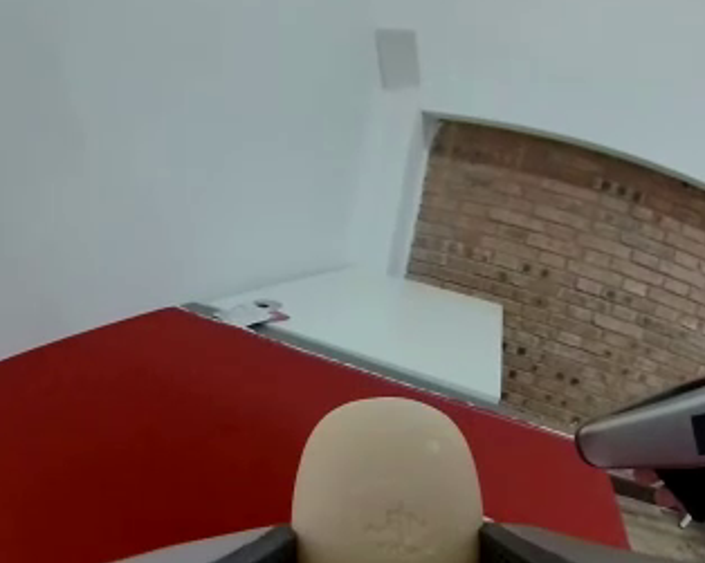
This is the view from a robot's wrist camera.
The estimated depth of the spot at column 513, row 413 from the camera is 17.5 inches.
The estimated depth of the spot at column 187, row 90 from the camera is 23.7 inches.
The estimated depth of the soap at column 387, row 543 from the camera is 2.7 inches.
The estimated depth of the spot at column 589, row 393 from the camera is 51.3 inches.
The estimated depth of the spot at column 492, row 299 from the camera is 57.6 inches.
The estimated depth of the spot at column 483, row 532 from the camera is 2.8 inches.
